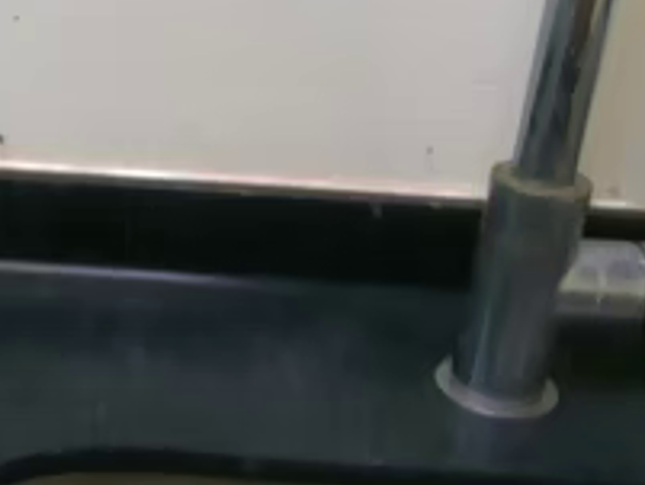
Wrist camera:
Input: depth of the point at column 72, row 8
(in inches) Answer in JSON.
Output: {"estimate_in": 18.1}
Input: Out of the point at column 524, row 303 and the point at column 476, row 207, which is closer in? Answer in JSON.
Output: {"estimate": "point at column 524, row 303"}
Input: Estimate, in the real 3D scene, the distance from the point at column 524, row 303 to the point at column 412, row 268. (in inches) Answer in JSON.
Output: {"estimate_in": 3.9}
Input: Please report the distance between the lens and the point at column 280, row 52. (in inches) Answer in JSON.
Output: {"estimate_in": 18.8}
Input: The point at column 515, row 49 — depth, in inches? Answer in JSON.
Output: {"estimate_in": 19.2}
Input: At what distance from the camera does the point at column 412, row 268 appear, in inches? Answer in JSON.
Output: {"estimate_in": 20.1}
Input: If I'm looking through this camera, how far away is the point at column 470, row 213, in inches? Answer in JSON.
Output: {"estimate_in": 19.8}
